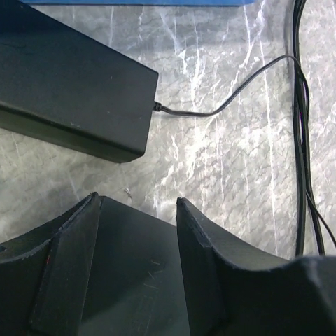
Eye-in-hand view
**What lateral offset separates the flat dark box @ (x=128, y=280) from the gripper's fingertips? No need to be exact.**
From here, 5 mm to the left.

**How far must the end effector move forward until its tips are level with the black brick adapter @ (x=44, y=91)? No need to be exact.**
35 mm forward.

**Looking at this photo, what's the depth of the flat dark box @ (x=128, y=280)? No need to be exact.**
The camera is 163 mm from the flat dark box @ (x=128, y=280).

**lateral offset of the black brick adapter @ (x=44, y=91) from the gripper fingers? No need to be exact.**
Estimate: 46 mm to the left.

